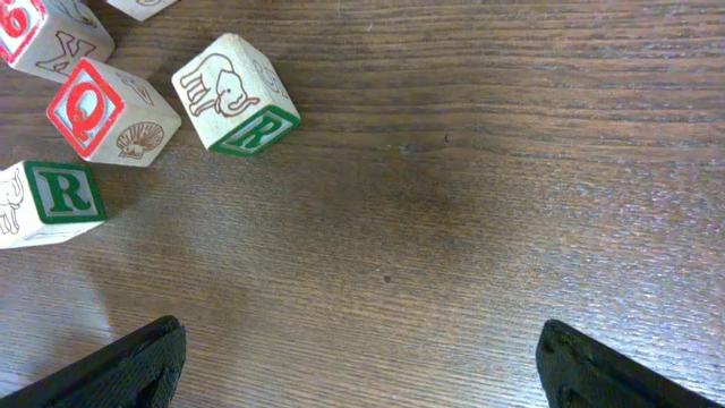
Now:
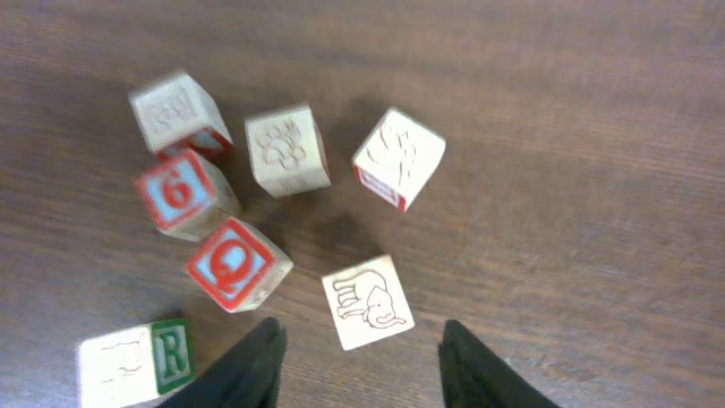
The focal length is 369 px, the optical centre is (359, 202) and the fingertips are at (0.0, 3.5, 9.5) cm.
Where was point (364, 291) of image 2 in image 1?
[211, 79]
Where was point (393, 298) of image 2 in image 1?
[242, 78]
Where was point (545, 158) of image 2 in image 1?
out of view
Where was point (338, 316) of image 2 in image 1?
[192, 116]
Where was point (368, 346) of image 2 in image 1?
[252, 160]
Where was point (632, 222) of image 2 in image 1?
out of view
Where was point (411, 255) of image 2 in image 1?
[286, 49]
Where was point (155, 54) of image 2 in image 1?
out of view
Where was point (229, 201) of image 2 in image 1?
[89, 30]
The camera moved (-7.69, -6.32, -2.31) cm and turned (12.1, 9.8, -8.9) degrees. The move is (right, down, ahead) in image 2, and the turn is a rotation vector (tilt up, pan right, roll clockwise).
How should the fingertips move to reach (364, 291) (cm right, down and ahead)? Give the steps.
Same point in image 1: (211, 79)
Lens distortion: small
Corrected for the turn = (211, 79) rotated by (-12.1, -9.8, 8.9) degrees = (159, 128)
Shift in x = 159 - 364 = -205 px
Pixels from centre = 159 - 359 = -200 px
Depth = (focal length × move right - pixels from centre × move ahead) / shift = (369 × (-7.69) - (-200) × (-2.31)) / (-205) = (-2837.61 - 462) / (-205) = -3299.61 / (-205) = 16.1 cm
Right of the camera = (x - centre x) × depth / focal length = (364 - 359) × 16.1 / 369 = 0.2 cm
Down from the camera = (y - centre y) × depth / focal length = (291 - 202) × 16.1 / 369 = 3.9 cm
From the fingertips = (right, down, depth) - fingertips = (0.2, 3.9, 16.1) - (0.0, 3.5, 9.5) = (0.2, 0.4, 6.6) cm
Between the fingers? no
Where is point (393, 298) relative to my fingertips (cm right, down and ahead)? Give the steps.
Same point in image 1: (242, 78)
Lens distortion: small
Corrected for the turn = (242, 78) rotated by (-12.1, -9.8, 8.9) degrees = (192, 133)
Shift in x = 192 - 393 = -201 px
Pixels from centre = 192 - 359 = -167 px
Depth = (focal length × move right - pixels from centre × move ahead) / shift = (369 × (-7.69) - (-167) × (-2.31)) / (-201) = (-2837.61 - 385.77) / (-201) = -3223.38 / (-201) = 16.0 cm
Right of the camera = (x - centre x) × depth / focal length = (393 - 359) × 16.0 / 369 = 1.5 cm
Down from the camera = (y - centre y) × depth / focal length = (298 - 202) × 16.0 / 369 = 4.2 cm
From the fingertips = (right, down, depth) - fingertips = (1.5, 4.2, 16.0) - (0.0, 3.5, 9.5) = (1.5, 0.7, 6.5) cm
Between the fingers? no
